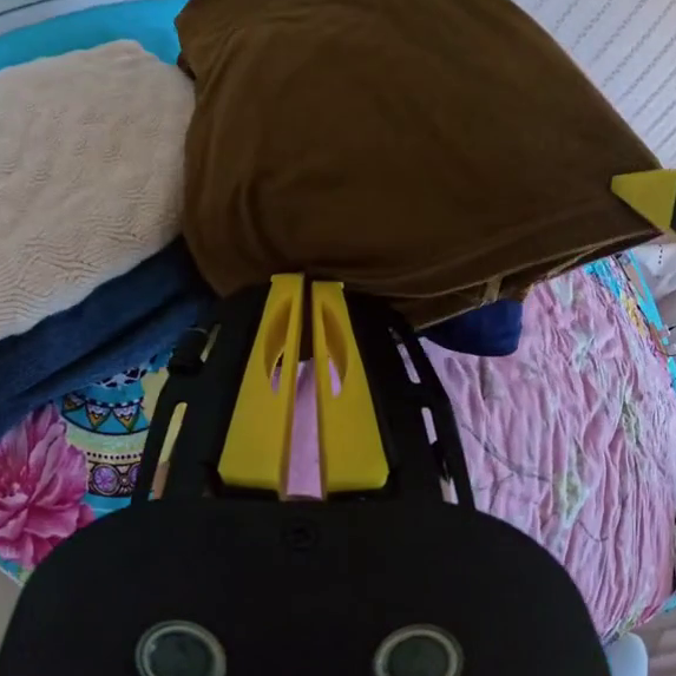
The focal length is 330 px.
1. How much distance lies between the spot at pixel (72, 106) and the spot at pixel (611, 306), point to point? Report lengths in m. Answer in a sentence.
That's roughly 1.403 meters.
2. how far away is the spot at pixel (170, 258) from the camera in this shot
Report lengths in m. Tell me briefly.
Around 0.236 meters.
3. Does the gap between the lens and the spot at pixel (611, 306) exceed 0.7 meters? Yes or no?
yes
4. Estimate depth: the spot at pixel (33, 161). Report lengths in m. Answer in a sentence.
It's 0.172 meters away.
5. Which one is less deep in the scene, the spot at pixel (20, 250) or the spot at pixel (71, 506)? Answer in a sentence.
It's the spot at pixel (20, 250).
6. The spot at pixel (72, 106) — depth? Report lengths in m. Tell me briefly.
Maybe 0.194 meters.
7. What's the range from the camera to the spot at pixel (23, 250)? Report lengths in m. Tell me briefly.
0.151 meters, roughly.
8. how far is the spot at pixel (23, 250) from the spot at pixel (71, 506) in real life
Report lengths in m. Tell me briefly.
Approximately 0.183 meters.
